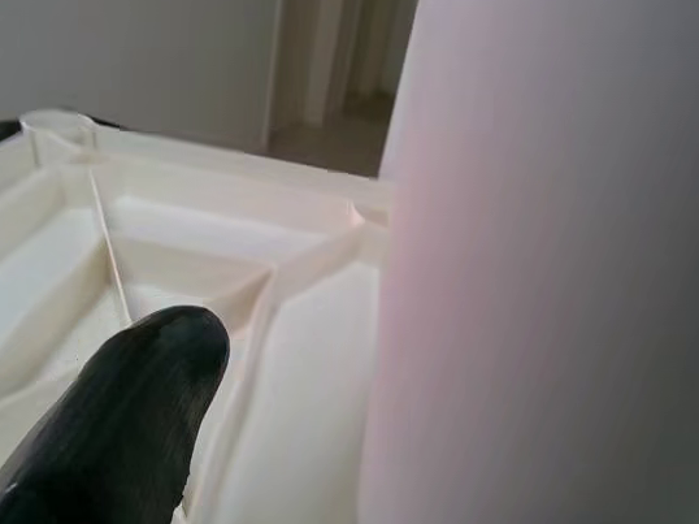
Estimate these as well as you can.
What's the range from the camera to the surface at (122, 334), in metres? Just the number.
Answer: 0.084
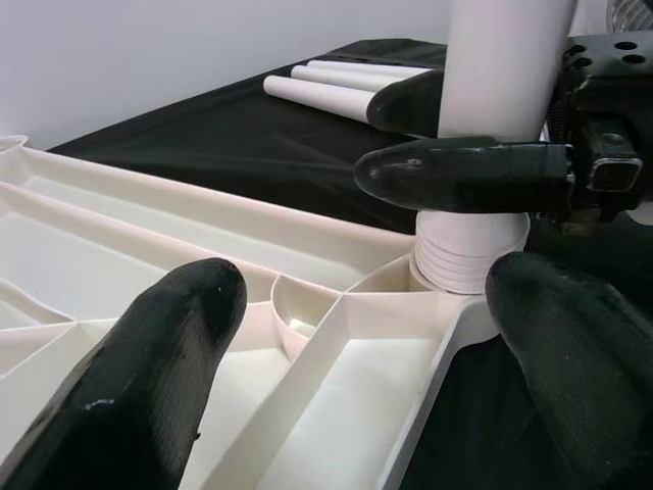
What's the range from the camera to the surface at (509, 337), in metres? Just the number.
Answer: 0.092
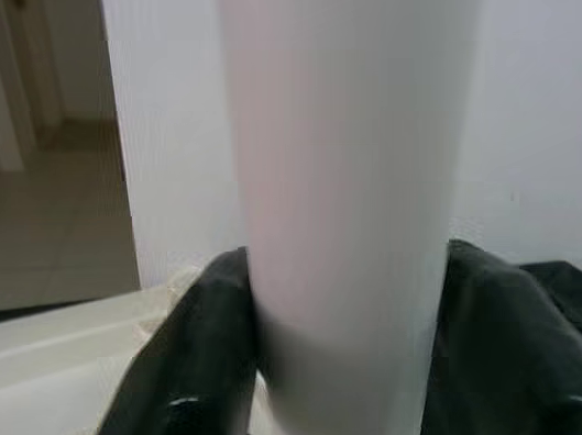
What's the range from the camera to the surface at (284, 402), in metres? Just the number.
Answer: 0.080
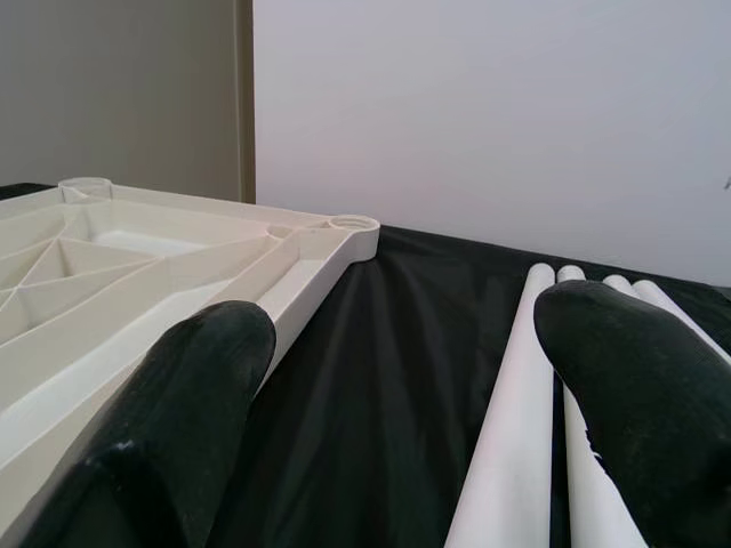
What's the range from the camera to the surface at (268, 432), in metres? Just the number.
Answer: 0.236
